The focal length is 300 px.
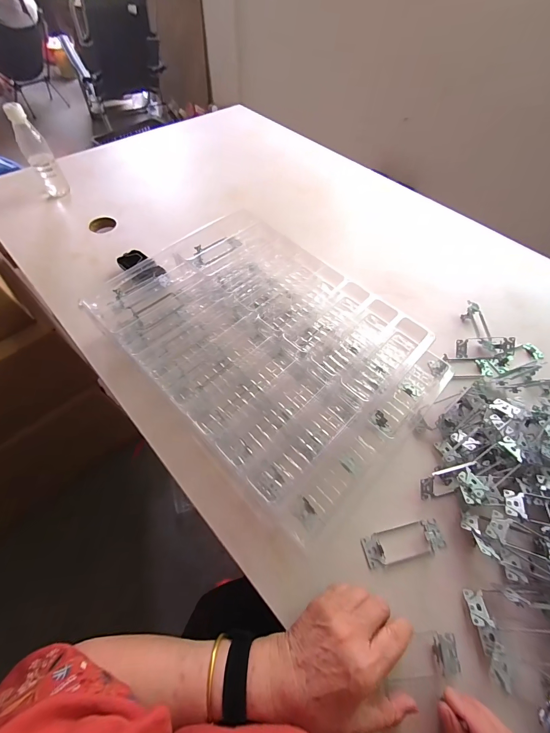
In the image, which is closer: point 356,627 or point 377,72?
point 356,627

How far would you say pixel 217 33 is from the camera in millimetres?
1732

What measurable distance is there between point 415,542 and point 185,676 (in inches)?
11.38

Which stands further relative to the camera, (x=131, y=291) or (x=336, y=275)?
(x=336, y=275)

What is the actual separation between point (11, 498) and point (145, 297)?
0.959m

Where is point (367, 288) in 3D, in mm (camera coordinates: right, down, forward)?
(210, -178, 675)

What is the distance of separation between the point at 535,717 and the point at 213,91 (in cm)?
288.4

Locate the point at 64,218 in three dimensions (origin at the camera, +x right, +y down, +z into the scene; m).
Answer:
(-0.492, -0.346, 0.690)

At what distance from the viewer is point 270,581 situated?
1.171 ft

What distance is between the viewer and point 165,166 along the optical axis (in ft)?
2.850

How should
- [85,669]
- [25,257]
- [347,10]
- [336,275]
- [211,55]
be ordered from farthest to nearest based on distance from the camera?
[211,55] > [347,10] > [25,257] > [336,275] > [85,669]

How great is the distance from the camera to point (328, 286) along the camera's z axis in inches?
20.32

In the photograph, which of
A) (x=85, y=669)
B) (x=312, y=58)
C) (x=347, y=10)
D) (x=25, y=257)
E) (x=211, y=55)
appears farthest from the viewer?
(x=211, y=55)

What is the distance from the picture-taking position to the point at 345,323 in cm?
47.3

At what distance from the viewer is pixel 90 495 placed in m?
1.155

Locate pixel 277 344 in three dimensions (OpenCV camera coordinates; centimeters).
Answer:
(0.4, -3.3, 44.7)

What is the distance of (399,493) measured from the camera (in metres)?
0.398

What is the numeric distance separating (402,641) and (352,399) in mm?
247

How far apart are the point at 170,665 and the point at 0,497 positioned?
3.264ft

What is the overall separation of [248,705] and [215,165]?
1106 mm

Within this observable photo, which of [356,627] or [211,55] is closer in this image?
[356,627]

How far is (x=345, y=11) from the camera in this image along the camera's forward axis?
1189 mm

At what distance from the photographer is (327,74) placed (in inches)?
54.68
